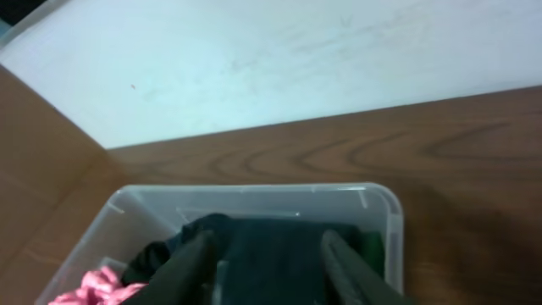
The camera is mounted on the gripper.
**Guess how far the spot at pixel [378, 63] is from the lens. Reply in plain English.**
Depth: 0.425 m.

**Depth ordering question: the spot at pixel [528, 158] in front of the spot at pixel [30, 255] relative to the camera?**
yes

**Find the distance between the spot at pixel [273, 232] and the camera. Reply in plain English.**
About 0.288 m.

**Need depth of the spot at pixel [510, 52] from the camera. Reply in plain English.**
I'd say 0.363 m.

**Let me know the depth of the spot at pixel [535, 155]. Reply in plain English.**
Maybe 0.319 m.

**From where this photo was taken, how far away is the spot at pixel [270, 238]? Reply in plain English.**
Its depth is about 0.282 m.

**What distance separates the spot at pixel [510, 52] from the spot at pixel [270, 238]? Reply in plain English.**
About 0.397 m.

